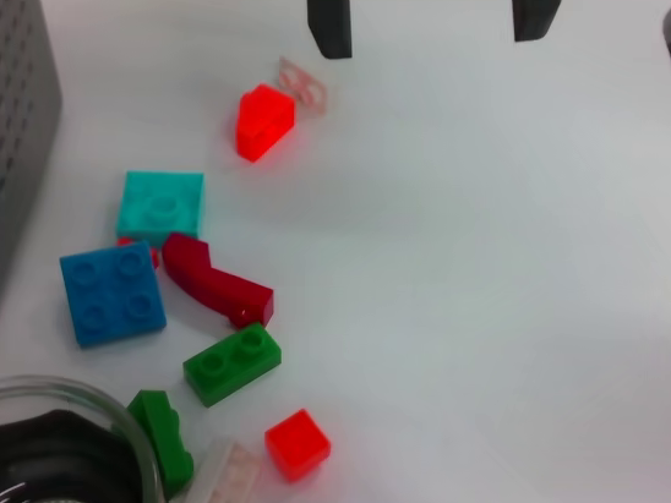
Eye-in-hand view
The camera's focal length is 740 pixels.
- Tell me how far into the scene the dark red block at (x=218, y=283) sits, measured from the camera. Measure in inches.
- 10.5 inches
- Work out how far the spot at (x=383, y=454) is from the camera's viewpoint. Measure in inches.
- 9.6 inches
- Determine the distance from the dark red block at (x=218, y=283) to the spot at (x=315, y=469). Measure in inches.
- 2.9 inches
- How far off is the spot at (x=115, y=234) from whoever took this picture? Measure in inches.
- 11.4 inches
